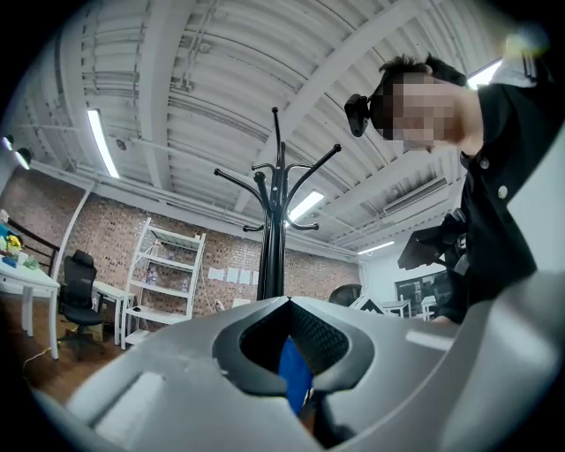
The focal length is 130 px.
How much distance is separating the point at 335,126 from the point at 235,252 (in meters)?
2.921

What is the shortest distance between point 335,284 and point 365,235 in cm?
200.3

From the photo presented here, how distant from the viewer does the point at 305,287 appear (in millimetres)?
3528

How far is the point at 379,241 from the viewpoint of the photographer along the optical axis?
4.295 metres

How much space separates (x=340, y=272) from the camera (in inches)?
181.96

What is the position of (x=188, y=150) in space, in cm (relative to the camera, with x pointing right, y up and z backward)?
(-159.1, 125.6, -162.4)

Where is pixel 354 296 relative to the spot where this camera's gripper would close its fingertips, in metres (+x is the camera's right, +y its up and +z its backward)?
(0.433, -0.397, -0.678)

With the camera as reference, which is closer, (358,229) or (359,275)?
(358,229)

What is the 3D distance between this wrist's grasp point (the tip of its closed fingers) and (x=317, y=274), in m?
4.147

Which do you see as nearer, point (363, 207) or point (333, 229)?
point (363, 207)

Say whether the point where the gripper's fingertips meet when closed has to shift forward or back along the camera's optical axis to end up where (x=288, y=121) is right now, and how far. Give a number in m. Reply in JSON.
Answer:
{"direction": "forward", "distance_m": 1.070}

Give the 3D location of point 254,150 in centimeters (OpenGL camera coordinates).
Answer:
(-50.2, 116.4, -174.8)

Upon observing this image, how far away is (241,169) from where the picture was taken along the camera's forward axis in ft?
6.683

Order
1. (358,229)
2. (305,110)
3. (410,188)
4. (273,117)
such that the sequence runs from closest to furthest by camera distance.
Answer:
(305,110) → (273,117) → (410,188) → (358,229)

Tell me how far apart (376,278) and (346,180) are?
169.01 inches

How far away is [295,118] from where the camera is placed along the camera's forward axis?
114.6cm

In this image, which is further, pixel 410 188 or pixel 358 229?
pixel 358 229

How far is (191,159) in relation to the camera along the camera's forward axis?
1.777m

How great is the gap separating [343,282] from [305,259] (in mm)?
1984

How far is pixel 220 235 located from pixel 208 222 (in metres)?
0.394

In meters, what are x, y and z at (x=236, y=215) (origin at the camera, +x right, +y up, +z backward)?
(-1.076, 0.280, -2.593)

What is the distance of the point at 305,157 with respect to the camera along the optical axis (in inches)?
73.26

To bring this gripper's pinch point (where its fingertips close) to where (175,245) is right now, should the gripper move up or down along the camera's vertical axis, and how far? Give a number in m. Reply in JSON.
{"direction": "down", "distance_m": 0.267}

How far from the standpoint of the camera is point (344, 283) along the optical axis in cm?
455.9

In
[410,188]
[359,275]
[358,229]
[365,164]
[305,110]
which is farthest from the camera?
[359,275]

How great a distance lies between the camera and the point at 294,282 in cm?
338.3

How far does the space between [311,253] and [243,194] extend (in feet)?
8.899
